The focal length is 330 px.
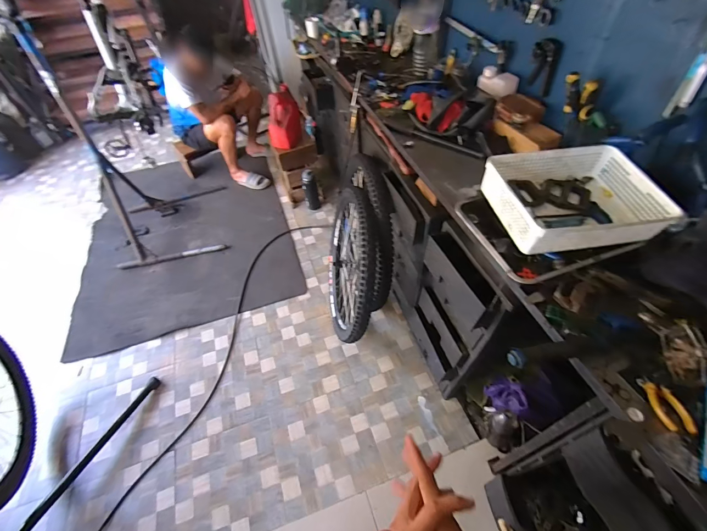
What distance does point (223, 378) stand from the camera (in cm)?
156.9

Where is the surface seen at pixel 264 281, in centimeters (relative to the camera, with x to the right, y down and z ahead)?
(-50.4, 9.2, 189.5)

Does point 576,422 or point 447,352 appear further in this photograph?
point 447,352

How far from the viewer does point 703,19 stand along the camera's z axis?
2.148 ft

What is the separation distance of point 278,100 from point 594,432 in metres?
1.939

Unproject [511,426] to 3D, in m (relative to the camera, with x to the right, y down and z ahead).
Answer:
(0.559, 0.569, 1.181)

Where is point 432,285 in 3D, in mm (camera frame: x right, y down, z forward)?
(306, 75, 1285)

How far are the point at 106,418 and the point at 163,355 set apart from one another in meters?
0.328

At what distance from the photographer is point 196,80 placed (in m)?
1.958

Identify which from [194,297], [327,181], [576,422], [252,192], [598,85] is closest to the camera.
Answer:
[576,422]

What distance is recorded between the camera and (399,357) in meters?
1.582

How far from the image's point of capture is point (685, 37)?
2.252 feet

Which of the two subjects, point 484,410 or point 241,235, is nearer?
point 484,410

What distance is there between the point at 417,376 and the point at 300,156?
152.4cm

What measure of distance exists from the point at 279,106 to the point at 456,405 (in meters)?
1.774

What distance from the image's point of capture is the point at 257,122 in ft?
8.320

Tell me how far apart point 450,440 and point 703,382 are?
959mm

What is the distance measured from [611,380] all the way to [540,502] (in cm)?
36.7

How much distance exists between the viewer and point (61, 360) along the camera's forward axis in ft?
5.427

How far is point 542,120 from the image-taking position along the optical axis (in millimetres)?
1050

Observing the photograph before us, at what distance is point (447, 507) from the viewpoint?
0.370 metres

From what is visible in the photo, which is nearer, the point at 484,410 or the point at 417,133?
the point at 417,133

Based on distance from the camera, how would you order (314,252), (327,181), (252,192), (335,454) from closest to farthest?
(335,454) → (314,252) → (252,192) → (327,181)
